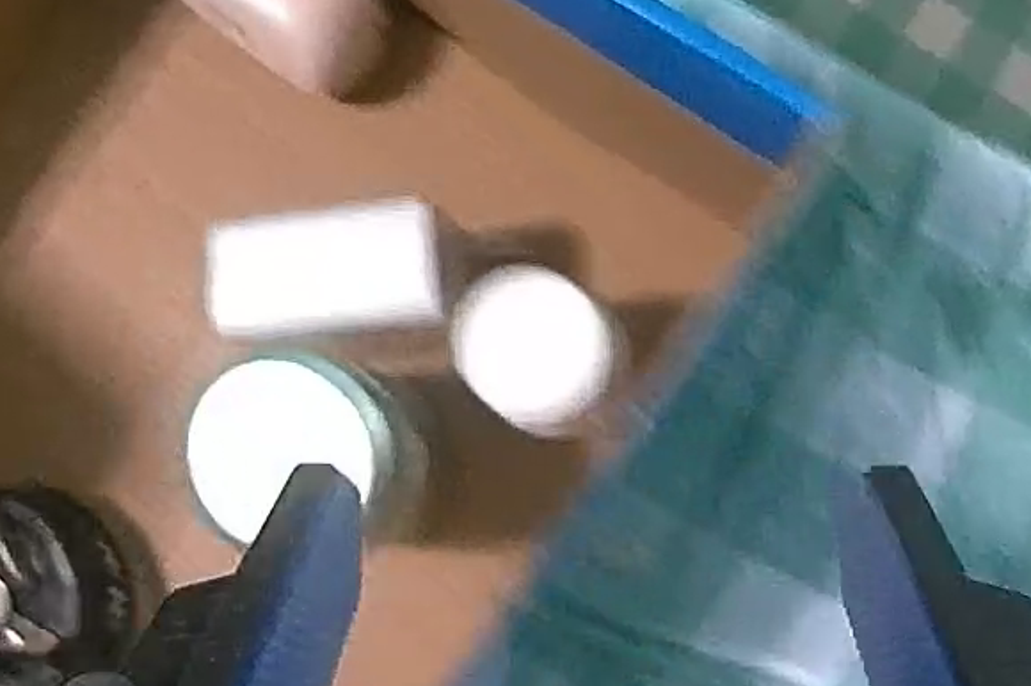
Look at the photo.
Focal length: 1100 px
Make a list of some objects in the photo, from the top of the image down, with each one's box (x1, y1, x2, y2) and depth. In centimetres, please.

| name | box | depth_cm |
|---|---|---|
| small white bottle | [450, 265, 622, 437] | 20.8 |
| white lidded jar | [185, 354, 430, 547] | 20.6 |

